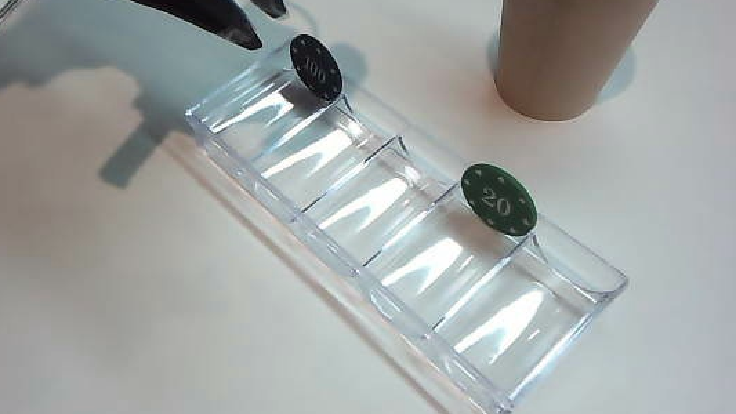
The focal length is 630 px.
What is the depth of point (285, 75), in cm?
36.3
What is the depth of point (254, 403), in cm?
26.2
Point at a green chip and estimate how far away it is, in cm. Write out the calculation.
Position in the image: (495, 193)
Opposite edges: (468, 168), (529, 229)
Size in pixels = √((529 − 468)² + (229 − 168)²) = 86 px
True size ≈ 3.8 cm
Distance = focal length × true size ÷ size in pixels = 630 × 3.8 ÷ 86 = 27.8 cm
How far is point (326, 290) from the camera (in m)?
0.287
